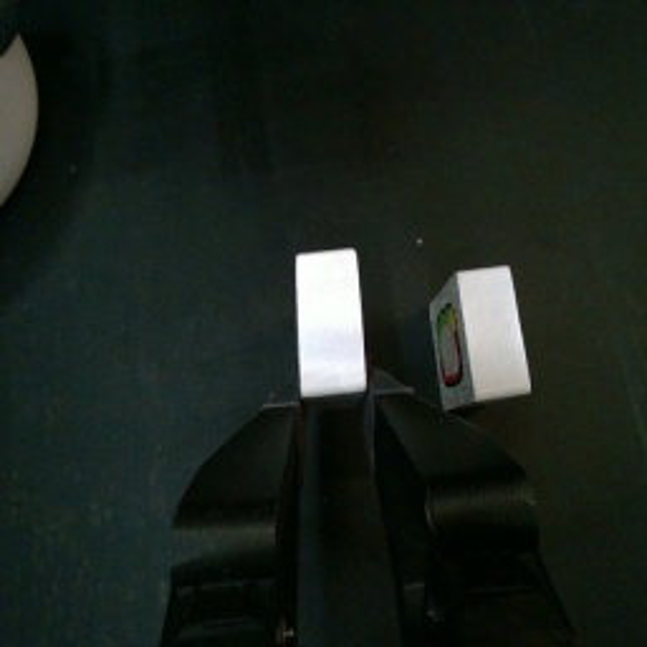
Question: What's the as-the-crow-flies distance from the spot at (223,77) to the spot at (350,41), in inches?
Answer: Estimated: 2.6 inches.

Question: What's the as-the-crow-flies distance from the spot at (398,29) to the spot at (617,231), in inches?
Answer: Estimated: 5.3 inches.

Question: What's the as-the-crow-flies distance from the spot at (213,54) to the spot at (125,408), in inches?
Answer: Estimated: 5.5 inches.

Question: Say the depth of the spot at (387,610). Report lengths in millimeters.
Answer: Approximately 165 millimeters.

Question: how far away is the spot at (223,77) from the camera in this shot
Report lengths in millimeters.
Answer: The depth is 202 millimeters.

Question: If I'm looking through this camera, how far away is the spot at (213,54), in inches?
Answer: 8.0 inches or so.

